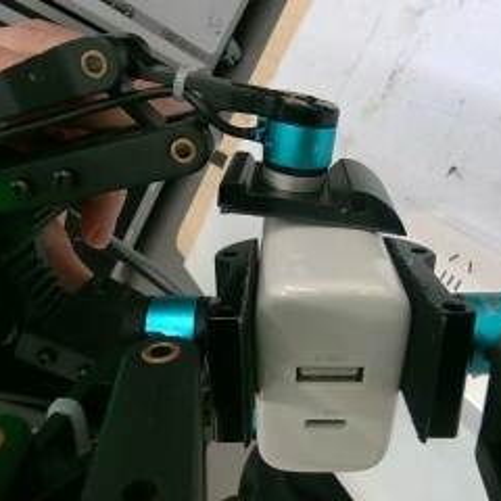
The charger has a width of 0.029 m.
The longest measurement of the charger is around 0.053 m.
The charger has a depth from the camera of 0.086 m.
